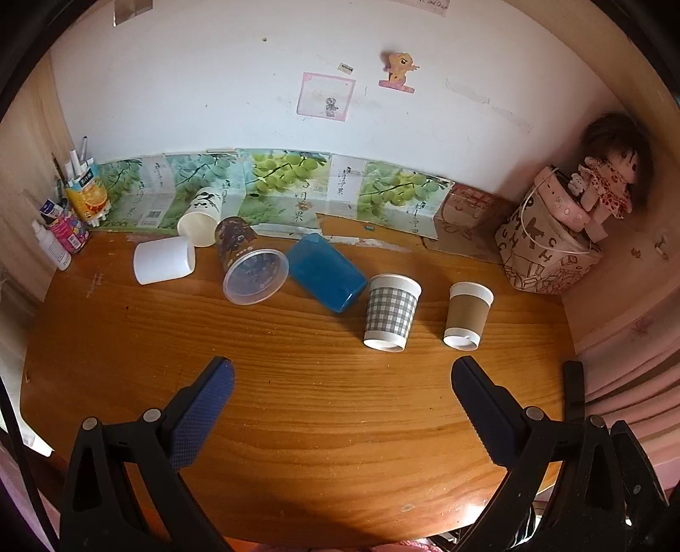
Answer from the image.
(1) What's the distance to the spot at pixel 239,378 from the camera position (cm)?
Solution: About 29.7 cm.
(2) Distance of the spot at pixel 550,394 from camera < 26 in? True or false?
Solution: true
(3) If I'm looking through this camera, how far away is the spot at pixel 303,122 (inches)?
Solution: 13.3 in.
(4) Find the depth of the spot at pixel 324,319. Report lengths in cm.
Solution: It's about 35.7 cm away.
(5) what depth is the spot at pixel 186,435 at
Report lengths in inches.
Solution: It's about 2.6 in away.
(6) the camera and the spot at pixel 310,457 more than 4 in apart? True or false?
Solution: true
